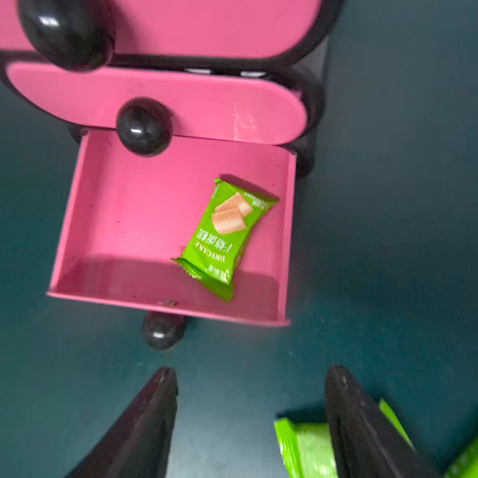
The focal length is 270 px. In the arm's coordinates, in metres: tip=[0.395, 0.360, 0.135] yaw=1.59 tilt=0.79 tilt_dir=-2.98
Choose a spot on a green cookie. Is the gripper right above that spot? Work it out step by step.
Green cookie: pixel (224, 237)
Where the gripper would land: (266, 354)
Error right in the image ≈ -0.029 m
Error up in the image ≈ 0.082 m
Image right, in the arm's axes = (cos(yaw), sin(yaw)) = (cos(1.59), sin(1.59)) = (-0.019, 1.000)
Image up, in the arm's axes = (-sin(yaw), cos(yaw)) = (-1.000, -0.019)
Move = error right × image right + error up × image up = -0.029 × (-0.019, 1.000) + 0.082 × (-1.000, -0.019) = (-0.081, -0.031) m
Goal = tip + move = (0.395, 0.360) + (-0.081, -0.031) = (0.314, 0.329) m
Length of the move = √((-0.081)² + (-0.031)²) = 0.087 m
Lined up (within 0.02 m)? 0.087 ≥ 0.02, so no
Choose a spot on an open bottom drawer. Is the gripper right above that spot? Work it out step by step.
Open bottom drawer: pixel (124, 215)
Where the gripper would land: (266, 354)
Error right in the image ≈ -0.124 m
Error up in the image ≈ 0.106 m
Image right, in the arm's axes = (cos(yaw), sin(yaw)) = (cos(1.59), sin(1.59)) = (-0.019, 1.000)
Image up, in the arm's axes = (-sin(yaw), cos(yaw)) = (-1.000, -0.019)
Move = error right × image right + error up × image up = -0.124 × (-0.019, 1.000) + 0.106 × (-1.000, -0.019) = (-0.104, -0.126) m
Goal = tip + move = (0.395, 0.360) + (-0.104, -0.126) = (0.291, 0.234) m
Length of the move = √((-0.104)² + (-0.126)²) = 0.163 m
Lined up (within 0.02 m)? 0.163 ≥ 0.02, so no
